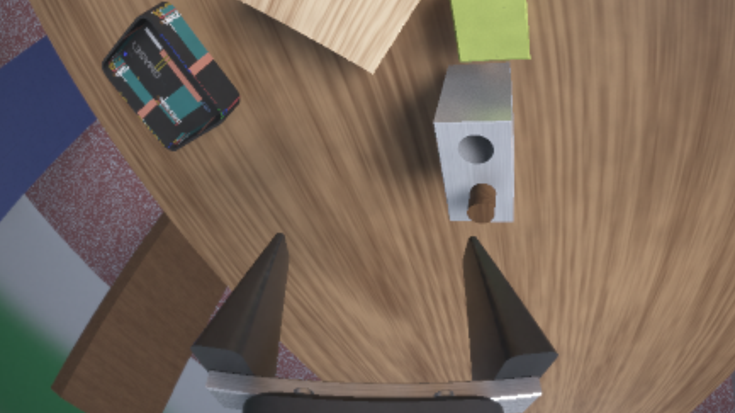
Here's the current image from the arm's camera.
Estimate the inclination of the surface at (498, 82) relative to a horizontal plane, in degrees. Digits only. 90
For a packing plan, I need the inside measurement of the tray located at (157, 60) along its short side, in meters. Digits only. 0.078
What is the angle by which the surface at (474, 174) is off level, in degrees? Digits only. 1
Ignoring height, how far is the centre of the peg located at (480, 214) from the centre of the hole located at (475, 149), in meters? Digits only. 0.027
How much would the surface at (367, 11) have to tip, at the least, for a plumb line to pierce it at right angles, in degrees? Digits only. 0
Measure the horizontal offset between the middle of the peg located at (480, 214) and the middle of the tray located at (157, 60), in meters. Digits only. 0.222
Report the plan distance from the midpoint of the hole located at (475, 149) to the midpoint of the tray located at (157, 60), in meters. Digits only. 0.215
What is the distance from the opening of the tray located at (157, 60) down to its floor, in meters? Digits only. 0.021
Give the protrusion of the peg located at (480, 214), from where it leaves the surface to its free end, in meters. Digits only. 0.014
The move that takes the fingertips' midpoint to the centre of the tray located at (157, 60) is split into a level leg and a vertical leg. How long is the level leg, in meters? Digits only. 0.186
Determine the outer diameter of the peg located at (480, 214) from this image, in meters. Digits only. 0.013
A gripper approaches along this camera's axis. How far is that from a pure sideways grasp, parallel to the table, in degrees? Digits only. 40
